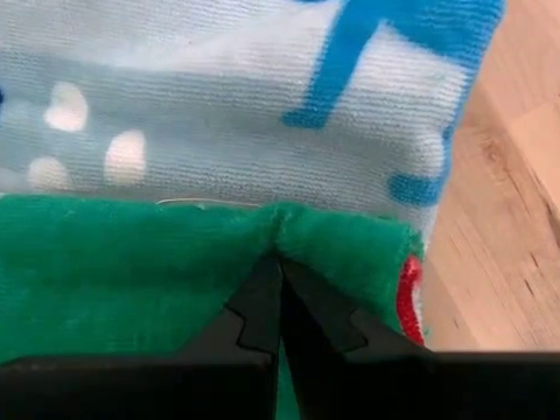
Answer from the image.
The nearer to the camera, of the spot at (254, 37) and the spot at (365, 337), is the spot at (365, 337).
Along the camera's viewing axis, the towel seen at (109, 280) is 10.9cm out.
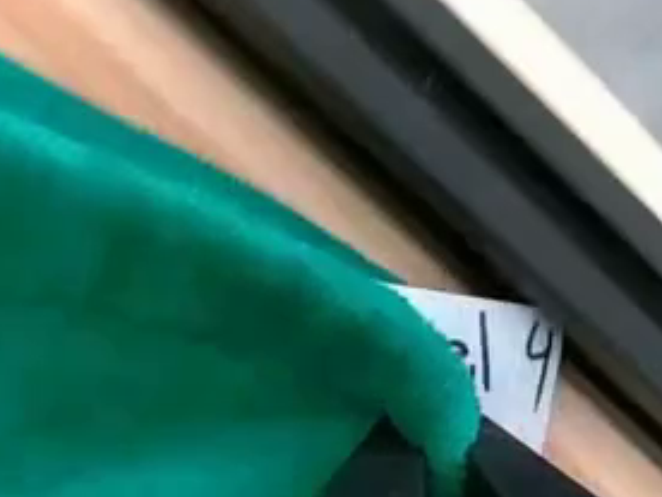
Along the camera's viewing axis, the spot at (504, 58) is 11.0cm out.
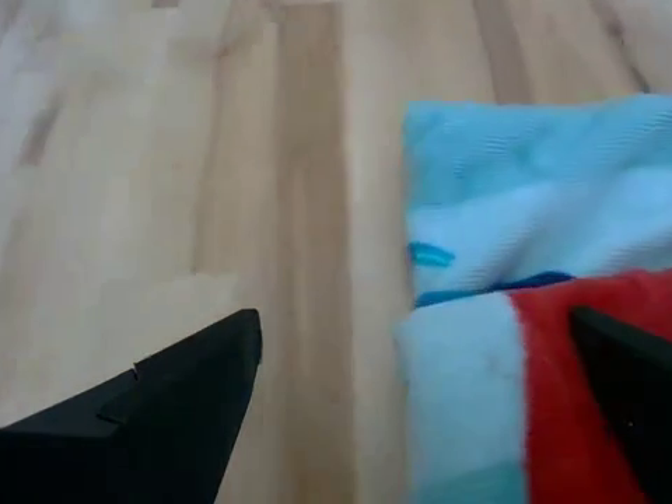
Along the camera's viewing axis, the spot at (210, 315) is 17.3cm out.
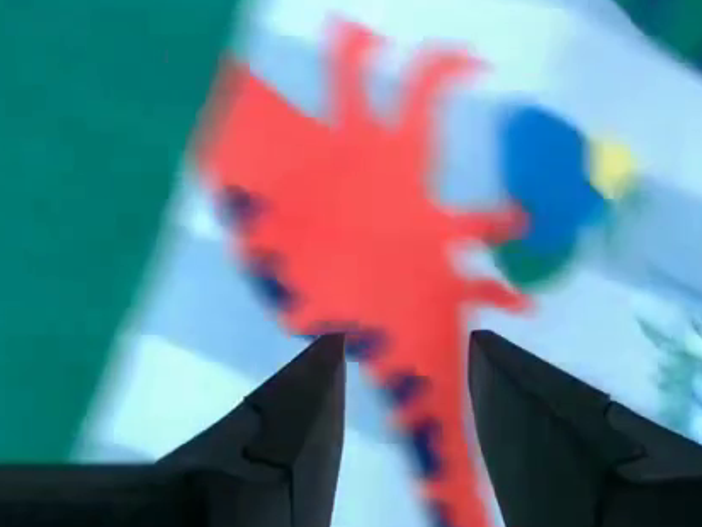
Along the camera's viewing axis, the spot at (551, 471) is 7.1cm out.
